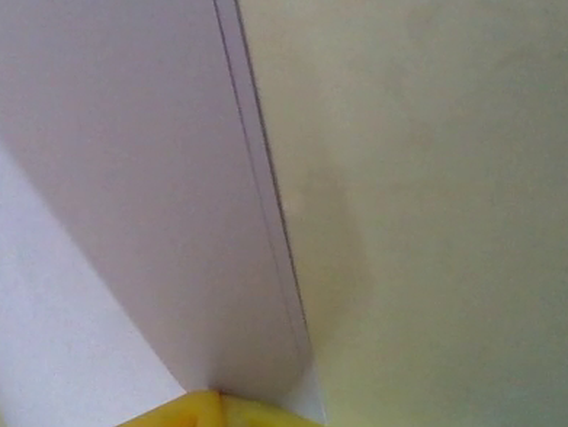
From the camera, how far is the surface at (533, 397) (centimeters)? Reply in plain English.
About 6.4 centimeters from the camera.
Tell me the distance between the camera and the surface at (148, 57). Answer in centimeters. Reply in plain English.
6.3 centimeters, roughly.
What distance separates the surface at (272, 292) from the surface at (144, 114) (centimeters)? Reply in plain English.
I get 2.7 centimeters.
